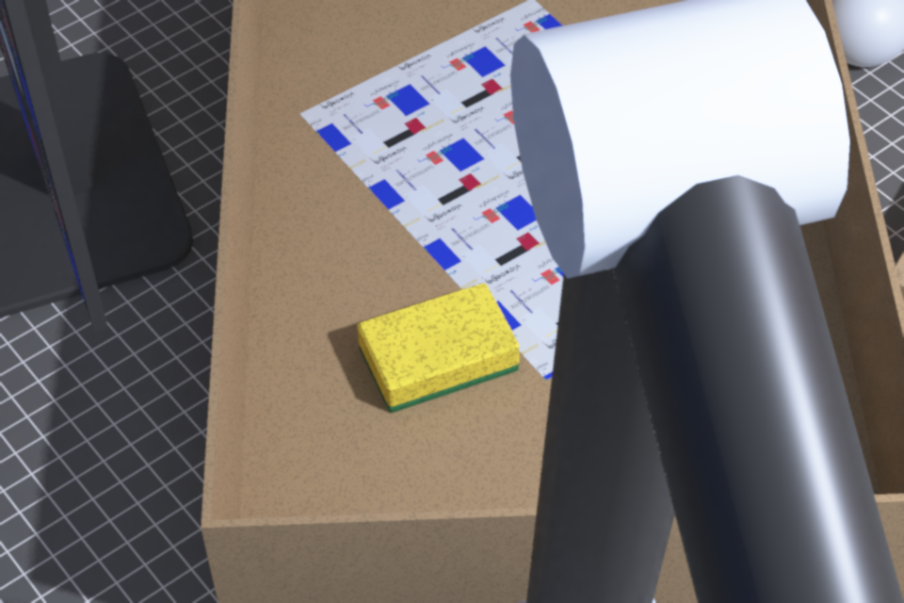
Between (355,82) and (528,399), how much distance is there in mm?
313

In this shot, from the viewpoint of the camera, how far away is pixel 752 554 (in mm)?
517

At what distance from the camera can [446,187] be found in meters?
1.307

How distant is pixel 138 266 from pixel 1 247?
97mm

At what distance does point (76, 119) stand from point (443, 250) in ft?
0.955

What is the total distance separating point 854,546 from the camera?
519mm

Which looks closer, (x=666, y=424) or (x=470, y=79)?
(x=666, y=424)

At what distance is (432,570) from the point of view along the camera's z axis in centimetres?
103.8

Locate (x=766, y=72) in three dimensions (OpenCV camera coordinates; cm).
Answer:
(9.0, -6.6, 53.5)

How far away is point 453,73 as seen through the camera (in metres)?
1.379

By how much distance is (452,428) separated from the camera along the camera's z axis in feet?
3.862

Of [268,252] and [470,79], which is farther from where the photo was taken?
[470,79]

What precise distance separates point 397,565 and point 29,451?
28.0 centimetres

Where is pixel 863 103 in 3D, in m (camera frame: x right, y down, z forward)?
(0.298, -0.144, 1.356)

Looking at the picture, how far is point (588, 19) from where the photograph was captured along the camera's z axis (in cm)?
141.3

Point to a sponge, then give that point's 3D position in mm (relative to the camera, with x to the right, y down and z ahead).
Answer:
(438, 347), at (-9, 29, 1184)

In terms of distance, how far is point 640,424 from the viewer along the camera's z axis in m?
0.663

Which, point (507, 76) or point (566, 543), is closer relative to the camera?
point (566, 543)
